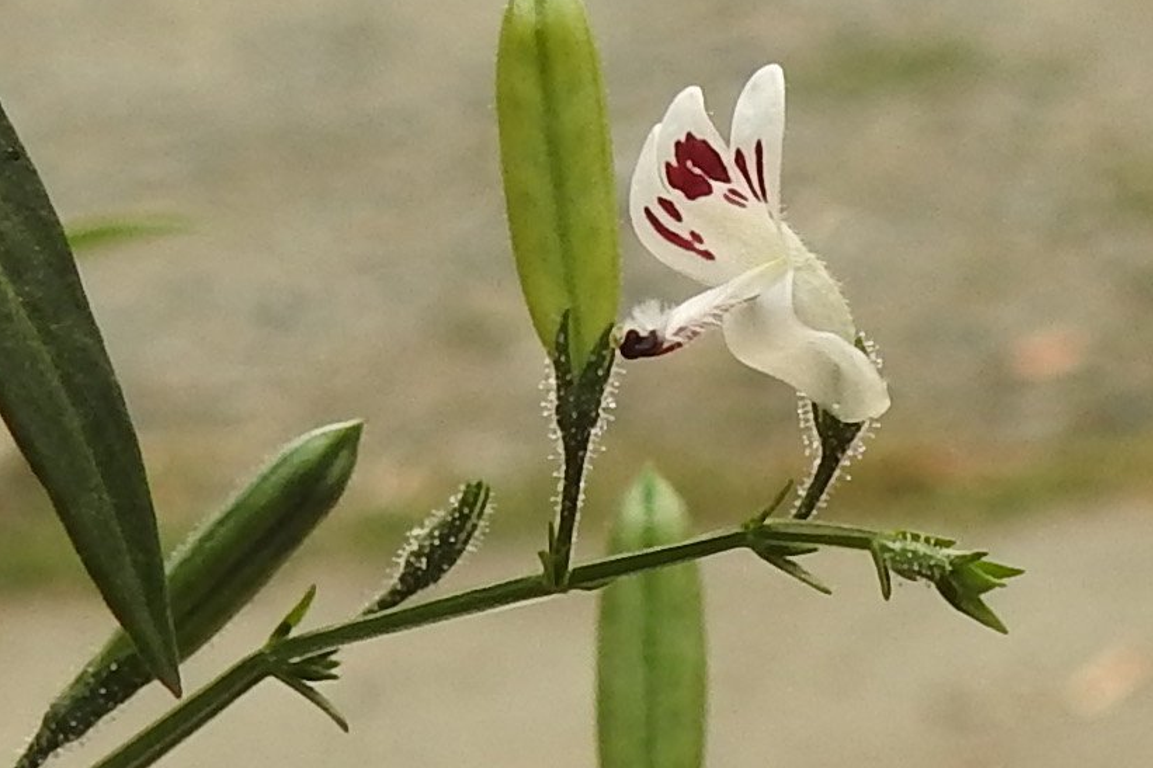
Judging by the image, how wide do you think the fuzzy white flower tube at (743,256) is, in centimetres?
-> 0.7 cm
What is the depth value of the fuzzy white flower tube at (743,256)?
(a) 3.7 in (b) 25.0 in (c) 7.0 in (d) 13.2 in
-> (c) 7.0 in
